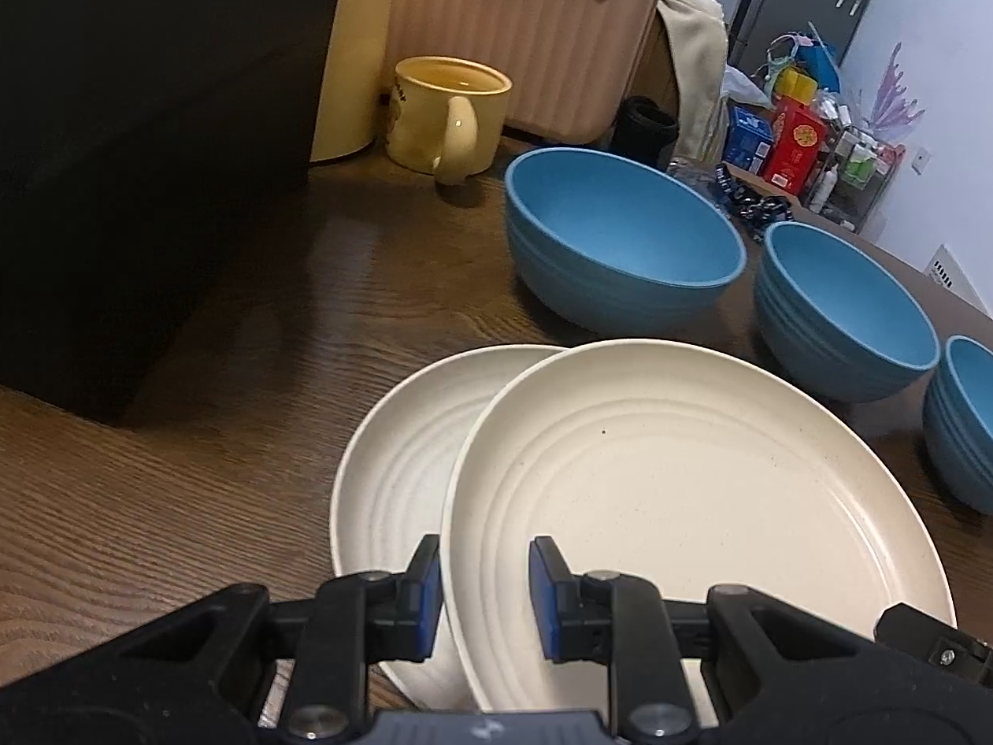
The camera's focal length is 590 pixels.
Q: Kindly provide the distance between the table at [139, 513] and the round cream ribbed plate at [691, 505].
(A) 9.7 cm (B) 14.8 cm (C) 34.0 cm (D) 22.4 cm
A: D
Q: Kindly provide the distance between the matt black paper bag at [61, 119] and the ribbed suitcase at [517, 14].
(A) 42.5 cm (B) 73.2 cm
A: A
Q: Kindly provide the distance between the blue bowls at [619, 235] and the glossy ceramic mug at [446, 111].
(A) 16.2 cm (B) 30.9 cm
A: A
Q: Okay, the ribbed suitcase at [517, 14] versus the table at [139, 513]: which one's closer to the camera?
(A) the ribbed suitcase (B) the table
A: B
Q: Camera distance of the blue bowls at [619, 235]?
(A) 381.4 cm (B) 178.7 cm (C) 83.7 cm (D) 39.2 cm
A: D
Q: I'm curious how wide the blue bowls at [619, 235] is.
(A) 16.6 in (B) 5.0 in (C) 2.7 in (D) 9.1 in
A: B
